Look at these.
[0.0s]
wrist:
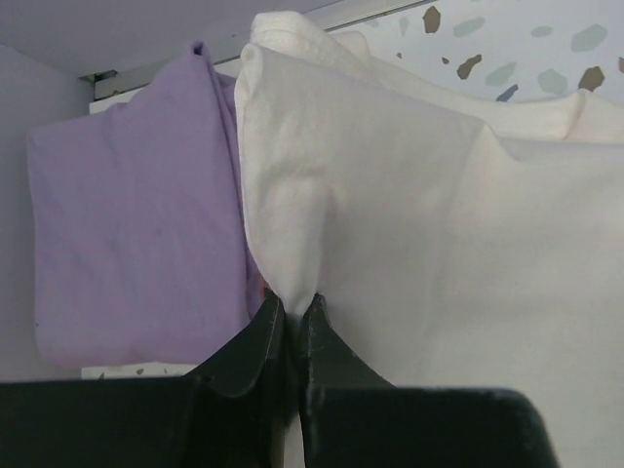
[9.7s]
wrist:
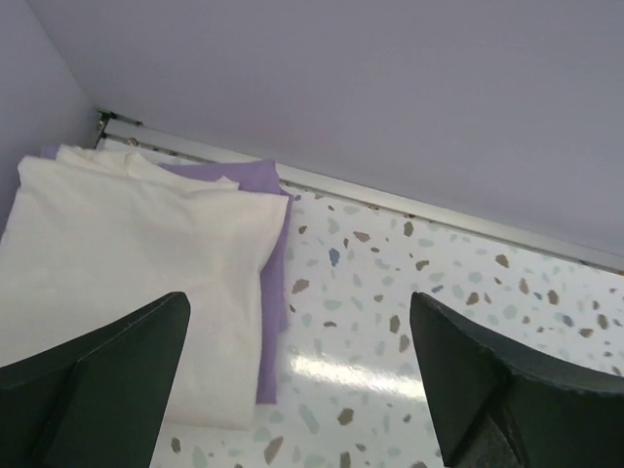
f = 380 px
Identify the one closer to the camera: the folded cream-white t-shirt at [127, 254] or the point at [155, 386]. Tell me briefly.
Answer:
The point at [155, 386].
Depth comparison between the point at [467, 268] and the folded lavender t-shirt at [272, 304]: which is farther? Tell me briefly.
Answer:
That would be the point at [467, 268].
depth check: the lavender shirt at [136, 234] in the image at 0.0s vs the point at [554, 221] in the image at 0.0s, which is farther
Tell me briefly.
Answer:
The farther one is the lavender shirt at [136, 234] in the image at 0.0s.
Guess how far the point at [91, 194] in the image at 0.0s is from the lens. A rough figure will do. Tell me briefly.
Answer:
Looks like 0.35 m.
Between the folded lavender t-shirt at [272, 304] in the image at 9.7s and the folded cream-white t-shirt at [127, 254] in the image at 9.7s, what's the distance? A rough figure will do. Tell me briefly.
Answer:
Around 0.15 m.
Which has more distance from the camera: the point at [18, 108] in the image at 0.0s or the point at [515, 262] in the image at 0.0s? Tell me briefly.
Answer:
The point at [18, 108] in the image at 0.0s sits farther back.
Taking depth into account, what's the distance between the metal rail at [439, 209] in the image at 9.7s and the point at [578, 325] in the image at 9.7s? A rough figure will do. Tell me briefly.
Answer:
roughly 0.22 m
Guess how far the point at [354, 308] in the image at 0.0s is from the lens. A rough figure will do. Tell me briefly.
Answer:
0.16 m.
